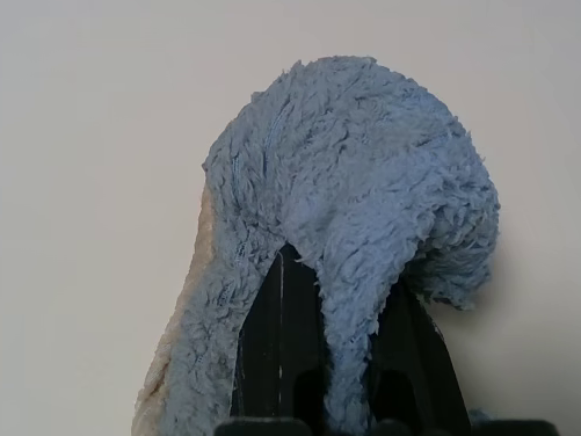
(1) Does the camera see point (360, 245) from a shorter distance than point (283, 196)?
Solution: Yes
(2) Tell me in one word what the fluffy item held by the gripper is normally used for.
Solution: Cleaning
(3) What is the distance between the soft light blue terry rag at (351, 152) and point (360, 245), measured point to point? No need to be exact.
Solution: 1 inch
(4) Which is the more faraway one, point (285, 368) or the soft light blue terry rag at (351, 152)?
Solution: I think the soft light blue terry rag at (351, 152).
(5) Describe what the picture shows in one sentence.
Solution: A black gripper is holding a fluffy blue cloth with a beige underside in front of a plain, pale surface.
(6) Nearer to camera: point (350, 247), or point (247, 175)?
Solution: Point (350, 247) is nearer the lens.
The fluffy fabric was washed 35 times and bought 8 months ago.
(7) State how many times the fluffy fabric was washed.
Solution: It was washed 35 times.
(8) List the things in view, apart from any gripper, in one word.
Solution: Cloth
